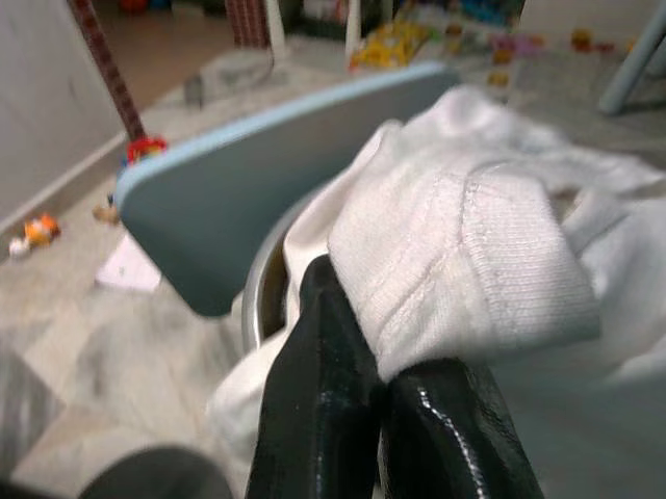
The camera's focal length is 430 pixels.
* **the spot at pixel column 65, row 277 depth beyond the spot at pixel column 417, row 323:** 101.2 centimeters
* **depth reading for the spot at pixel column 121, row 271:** 107.7 centimeters
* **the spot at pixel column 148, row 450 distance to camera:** 80.8 centimeters
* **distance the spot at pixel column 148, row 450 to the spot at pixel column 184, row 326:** 26.3 centimeters
